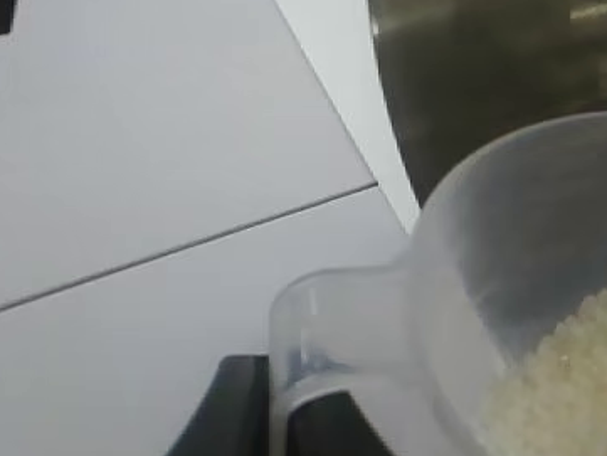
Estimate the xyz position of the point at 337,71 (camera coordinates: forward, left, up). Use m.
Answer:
(0.500, -0.019, 0.090)

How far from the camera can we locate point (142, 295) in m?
0.426

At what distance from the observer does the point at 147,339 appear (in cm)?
41.3

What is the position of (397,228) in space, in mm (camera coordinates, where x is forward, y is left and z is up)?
(484, -52, 0)

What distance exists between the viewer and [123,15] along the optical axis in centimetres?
51.7

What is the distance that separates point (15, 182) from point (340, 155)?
179 millimetres

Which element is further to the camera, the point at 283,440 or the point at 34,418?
the point at 34,418

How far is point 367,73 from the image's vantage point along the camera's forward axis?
0.471 m

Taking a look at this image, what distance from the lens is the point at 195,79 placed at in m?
0.506

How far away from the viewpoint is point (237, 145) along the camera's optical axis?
19.27 inches

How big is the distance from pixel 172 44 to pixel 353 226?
15.6cm

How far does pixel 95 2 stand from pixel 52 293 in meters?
0.192

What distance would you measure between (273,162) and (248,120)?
0.103 feet

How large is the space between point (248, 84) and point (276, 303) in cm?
14.5

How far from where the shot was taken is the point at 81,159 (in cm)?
46.3

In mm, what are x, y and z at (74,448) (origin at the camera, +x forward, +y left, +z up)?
(381, 100, -96)

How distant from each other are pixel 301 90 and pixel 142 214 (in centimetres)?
13.2

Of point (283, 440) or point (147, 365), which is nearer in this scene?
point (283, 440)

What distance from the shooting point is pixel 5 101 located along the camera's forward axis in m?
0.470

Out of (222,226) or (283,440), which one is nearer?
(283,440)

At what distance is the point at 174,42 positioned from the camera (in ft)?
1.691
